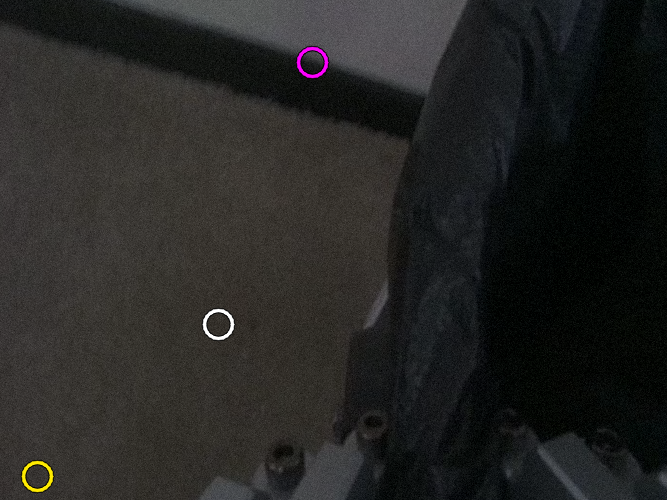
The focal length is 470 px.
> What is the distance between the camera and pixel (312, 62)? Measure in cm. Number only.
49.7
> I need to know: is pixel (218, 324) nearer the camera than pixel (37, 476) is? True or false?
false
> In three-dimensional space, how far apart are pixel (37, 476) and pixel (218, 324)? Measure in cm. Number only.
15.5
